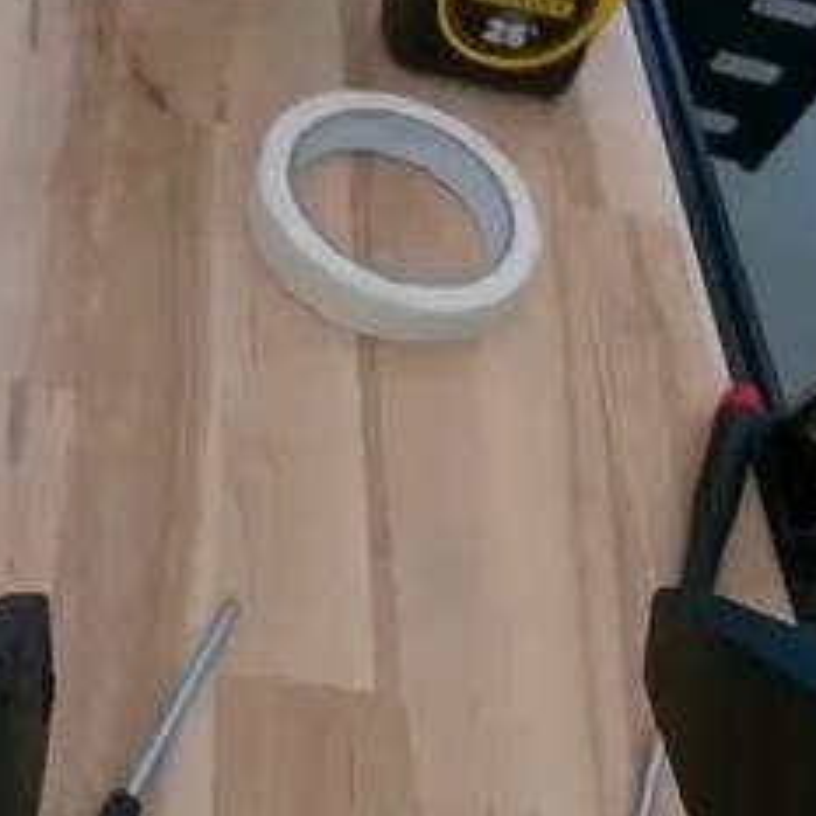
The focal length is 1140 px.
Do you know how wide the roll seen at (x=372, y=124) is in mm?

About 95 millimetres, judging by the image.

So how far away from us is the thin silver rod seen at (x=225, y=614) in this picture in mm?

The depth is 301 millimetres.

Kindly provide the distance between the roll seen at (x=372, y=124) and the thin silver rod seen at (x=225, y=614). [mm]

I get 198 millimetres.

